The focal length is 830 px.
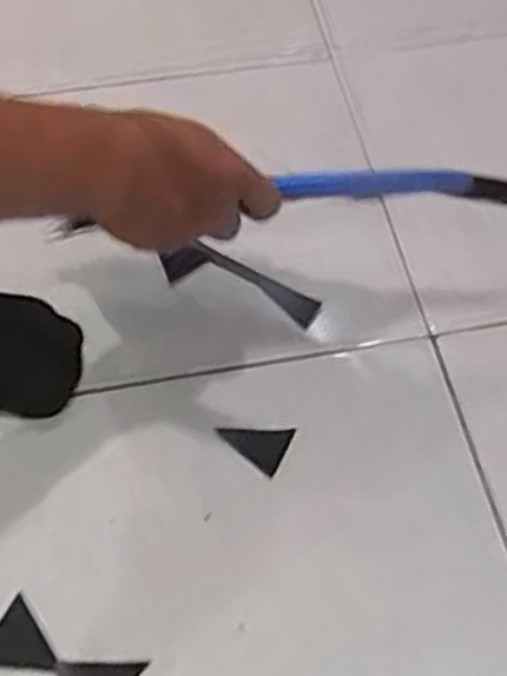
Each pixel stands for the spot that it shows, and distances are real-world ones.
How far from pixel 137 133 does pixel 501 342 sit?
0.369 metres

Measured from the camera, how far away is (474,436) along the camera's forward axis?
24.22 inches

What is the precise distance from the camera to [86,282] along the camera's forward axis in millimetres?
713

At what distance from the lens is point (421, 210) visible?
71.8 centimetres

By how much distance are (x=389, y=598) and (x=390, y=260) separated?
294 millimetres

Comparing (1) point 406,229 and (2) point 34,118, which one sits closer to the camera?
(2) point 34,118

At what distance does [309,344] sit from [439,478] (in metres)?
0.152

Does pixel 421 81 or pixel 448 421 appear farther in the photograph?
pixel 421 81

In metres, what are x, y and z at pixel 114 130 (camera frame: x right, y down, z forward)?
(-0.071, -0.108, 0.426)

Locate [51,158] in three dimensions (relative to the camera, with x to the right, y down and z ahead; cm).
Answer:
(-9.5, -8.6, 39.4)

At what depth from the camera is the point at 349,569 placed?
569 mm

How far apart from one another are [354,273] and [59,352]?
0.255m

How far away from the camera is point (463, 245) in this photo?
27.35 inches

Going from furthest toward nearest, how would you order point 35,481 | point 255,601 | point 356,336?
point 356,336, point 35,481, point 255,601

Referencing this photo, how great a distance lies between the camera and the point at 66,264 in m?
0.735

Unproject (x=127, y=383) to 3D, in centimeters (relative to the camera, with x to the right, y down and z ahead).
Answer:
(-9.8, 3.4, 66.4)

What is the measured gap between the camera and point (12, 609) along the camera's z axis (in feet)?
1.845

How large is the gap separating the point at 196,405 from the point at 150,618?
161mm

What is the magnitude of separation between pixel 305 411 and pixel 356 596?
140mm

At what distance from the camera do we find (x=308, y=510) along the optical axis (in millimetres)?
594

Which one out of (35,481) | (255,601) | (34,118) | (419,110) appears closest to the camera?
(34,118)

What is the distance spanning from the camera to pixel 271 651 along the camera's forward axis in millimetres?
540

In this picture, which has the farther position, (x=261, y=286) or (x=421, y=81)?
(x=421, y=81)
